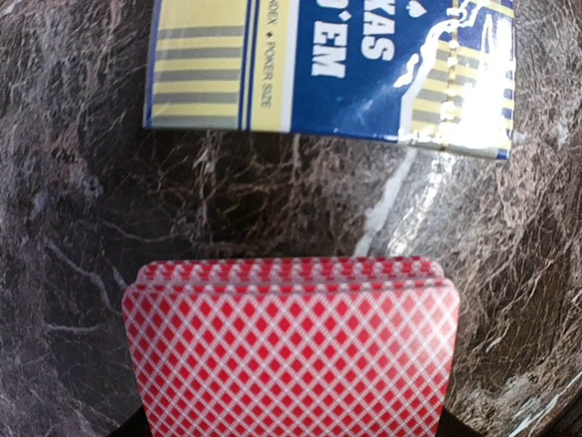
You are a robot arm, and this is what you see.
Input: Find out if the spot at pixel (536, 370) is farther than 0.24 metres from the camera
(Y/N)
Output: N
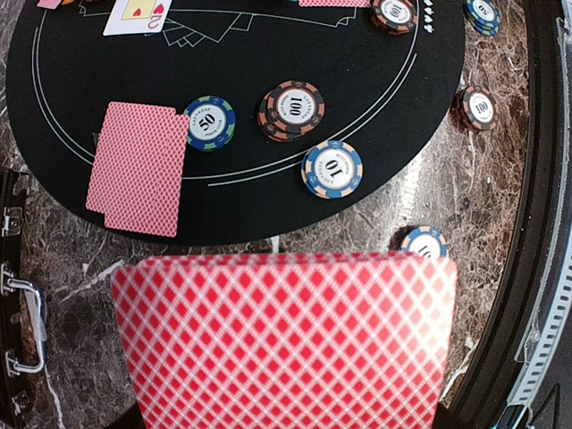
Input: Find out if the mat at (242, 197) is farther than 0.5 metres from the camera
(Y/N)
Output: N
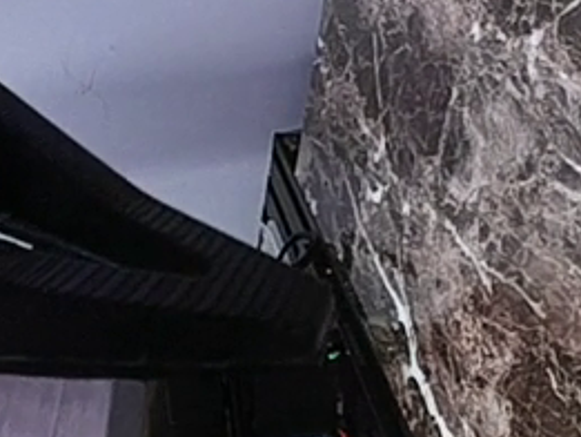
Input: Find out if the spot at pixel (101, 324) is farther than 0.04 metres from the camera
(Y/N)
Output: Y
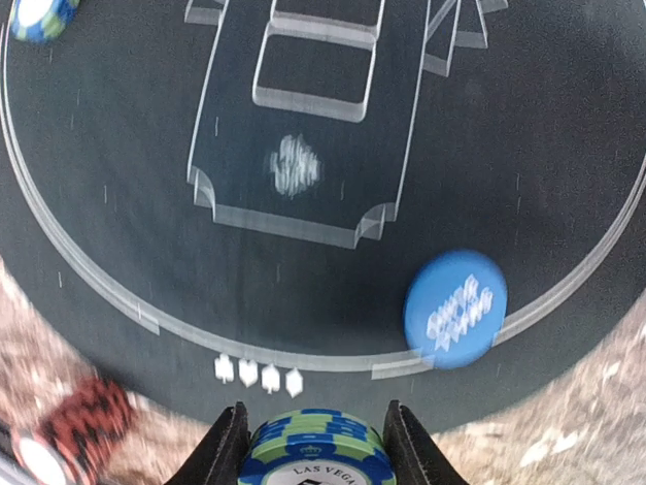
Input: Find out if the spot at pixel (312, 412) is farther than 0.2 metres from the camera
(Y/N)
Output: N
